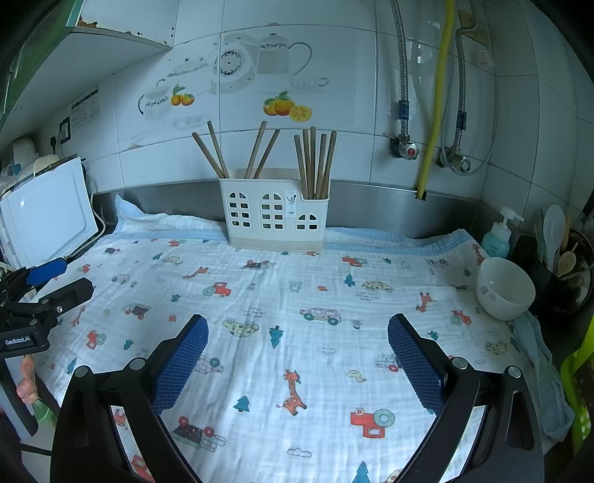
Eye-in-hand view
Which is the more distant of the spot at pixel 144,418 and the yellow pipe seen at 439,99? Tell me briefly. I'd go with the yellow pipe seen at 439,99.
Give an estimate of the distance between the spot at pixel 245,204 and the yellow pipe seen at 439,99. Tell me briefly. Looks like 44.1 centimetres.
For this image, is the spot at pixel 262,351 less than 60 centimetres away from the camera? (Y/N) Y
